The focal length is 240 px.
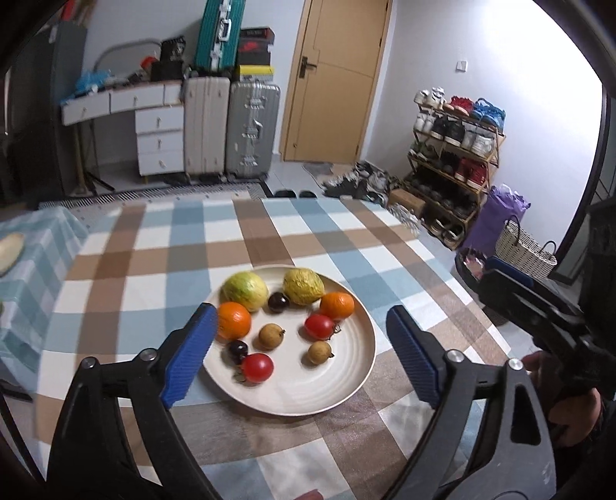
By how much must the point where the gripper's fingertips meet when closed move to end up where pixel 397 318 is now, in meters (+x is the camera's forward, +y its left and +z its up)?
(-0.028, -0.046, -0.002)

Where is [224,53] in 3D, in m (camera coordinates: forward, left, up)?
(1.148, 0.519, 1.253)

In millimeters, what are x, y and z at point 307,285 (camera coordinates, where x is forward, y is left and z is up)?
(277, -6, -52)

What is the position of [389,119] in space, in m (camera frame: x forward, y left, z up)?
(2.138, -0.922, 1.283)

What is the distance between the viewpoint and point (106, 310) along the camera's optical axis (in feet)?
0.73

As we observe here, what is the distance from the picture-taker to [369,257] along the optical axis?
0.42 m

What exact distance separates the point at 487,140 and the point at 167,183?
2.22 metres

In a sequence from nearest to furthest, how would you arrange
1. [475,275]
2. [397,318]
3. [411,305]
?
[397,318], [411,305], [475,275]

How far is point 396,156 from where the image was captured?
2149mm

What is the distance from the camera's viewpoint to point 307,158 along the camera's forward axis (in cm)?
240.9

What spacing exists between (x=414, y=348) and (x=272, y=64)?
7.468ft

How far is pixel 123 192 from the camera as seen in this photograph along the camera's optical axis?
1.36 m

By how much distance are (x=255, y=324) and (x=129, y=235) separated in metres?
0.30

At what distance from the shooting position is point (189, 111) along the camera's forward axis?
1267 millimetres

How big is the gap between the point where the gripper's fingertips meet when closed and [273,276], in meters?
0.19

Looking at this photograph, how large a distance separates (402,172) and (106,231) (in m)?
2.33

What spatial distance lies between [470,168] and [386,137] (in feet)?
3.97

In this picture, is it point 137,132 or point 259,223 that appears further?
point 137,132

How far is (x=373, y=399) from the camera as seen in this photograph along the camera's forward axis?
0.21 metres

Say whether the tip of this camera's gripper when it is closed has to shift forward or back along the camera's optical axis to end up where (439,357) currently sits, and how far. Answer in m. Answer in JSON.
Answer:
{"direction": "back", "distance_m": 0.060}

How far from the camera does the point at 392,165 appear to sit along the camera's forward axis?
2234mm

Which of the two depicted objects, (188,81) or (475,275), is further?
(188,81)

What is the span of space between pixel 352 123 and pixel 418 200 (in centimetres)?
127.8

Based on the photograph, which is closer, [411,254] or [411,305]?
[411,305]

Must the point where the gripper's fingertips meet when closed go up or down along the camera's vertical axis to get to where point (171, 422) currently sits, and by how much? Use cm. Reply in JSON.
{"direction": "down", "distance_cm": 1.7}

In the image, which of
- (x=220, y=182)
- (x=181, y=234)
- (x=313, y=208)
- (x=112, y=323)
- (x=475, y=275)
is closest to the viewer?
(x=112, y=323)

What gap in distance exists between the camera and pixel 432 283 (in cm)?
38.5
